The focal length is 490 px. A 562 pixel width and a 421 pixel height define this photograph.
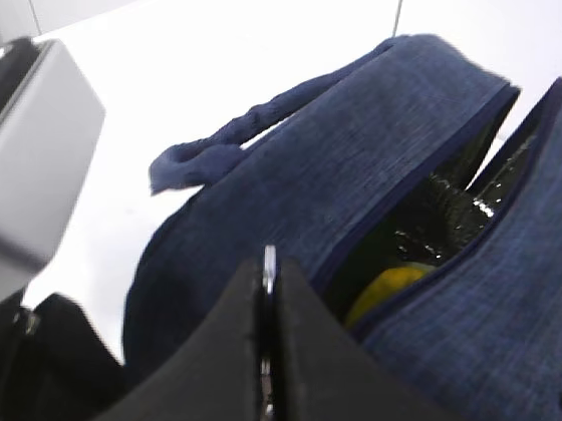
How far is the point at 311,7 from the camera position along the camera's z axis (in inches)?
23.80

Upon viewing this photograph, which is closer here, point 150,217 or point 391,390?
point 391,390

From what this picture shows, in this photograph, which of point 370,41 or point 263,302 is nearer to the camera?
point 263,302

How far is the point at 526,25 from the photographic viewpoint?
0.448m

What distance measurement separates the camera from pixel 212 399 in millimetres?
66

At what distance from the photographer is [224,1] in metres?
0.704

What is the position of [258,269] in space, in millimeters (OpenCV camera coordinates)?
(-5, 13, 109)

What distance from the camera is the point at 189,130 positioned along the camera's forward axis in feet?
1.626

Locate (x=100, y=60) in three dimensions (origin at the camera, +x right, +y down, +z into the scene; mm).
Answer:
(-230, -192, 620)

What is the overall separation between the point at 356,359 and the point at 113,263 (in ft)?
1.085

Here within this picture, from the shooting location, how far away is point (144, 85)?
56.6 centimetres

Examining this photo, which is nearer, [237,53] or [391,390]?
[391,390]

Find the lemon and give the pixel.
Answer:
(387, 289)

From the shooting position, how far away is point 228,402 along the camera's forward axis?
0.065 meters

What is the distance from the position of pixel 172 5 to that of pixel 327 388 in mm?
757

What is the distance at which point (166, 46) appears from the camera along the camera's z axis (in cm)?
63.2

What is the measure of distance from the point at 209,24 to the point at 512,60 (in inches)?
15.44

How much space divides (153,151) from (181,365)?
421 millimetres
